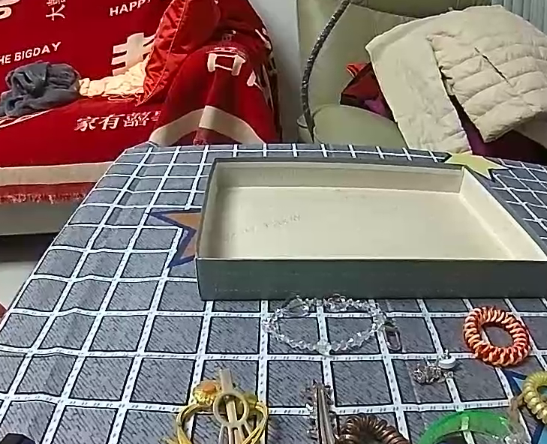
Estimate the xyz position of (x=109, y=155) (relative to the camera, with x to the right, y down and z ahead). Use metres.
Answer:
(-0.414, -0.181, 1.130)

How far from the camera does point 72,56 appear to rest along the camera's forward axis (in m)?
1.550

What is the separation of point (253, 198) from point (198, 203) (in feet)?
0.186

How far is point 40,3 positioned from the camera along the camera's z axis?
4.963 ft

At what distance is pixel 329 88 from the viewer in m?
1.262

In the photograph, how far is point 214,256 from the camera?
378 millimetres

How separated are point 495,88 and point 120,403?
32.98 inches

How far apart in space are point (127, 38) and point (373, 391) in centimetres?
162.9

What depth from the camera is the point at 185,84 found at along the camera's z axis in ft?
3.463

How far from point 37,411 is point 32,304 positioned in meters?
0.113

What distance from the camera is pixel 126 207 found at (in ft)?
1.521

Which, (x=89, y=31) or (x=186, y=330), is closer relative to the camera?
(x=186, y=330)

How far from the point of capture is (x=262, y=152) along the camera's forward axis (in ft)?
2.007

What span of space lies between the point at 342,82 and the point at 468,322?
3.550ft

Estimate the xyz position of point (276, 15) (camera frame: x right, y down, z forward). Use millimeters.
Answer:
(27, -858, 1781)

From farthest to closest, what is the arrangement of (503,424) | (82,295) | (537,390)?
(82,295), (537,390), (503,424)

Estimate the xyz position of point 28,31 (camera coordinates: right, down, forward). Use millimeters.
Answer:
(-917, -789, 1527)

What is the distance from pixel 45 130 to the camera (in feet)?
3.774

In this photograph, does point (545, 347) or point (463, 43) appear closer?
point (545, 347)

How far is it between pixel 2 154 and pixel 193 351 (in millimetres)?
1140

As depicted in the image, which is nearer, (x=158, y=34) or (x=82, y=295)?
(x=82, y=295)

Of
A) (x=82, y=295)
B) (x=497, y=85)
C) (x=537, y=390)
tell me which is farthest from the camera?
(x=497, y=85)

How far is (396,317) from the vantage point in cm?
31.5
